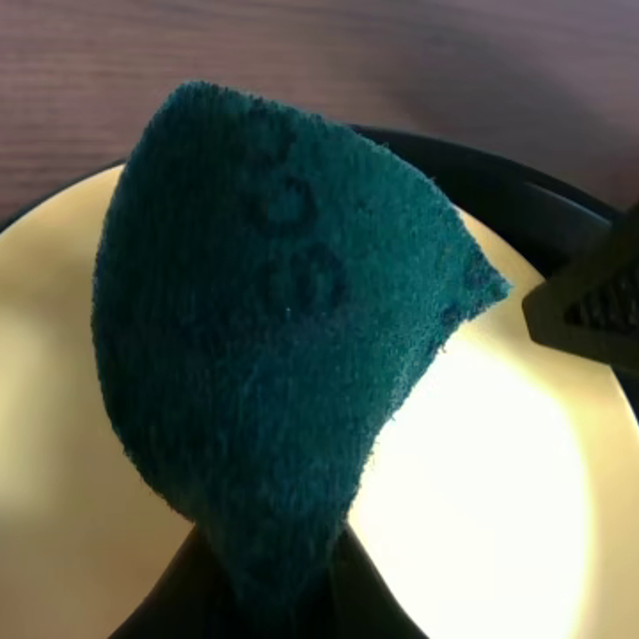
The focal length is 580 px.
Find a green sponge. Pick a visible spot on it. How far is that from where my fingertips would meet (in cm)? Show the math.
Where the fingertips would meet: at (266, 524), depth ≈ 9.5 cm
Green sponge: at (293, 272), depth ≈ 6.7 cm
Ahead = object depth − fingertip depth = 6.7 − 9.5 = -2.8 cm
Right of the fingertips ≈ 0.3 cm
Down from the fingertips ≈ -3.9 cm
Total distance = √(ahead² + right² + down²) = √((-2.8)² + 0.3² + (-3.9)²) = 4.8 cm
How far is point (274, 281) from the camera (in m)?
0.067
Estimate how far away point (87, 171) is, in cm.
19.2
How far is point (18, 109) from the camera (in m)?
0.196
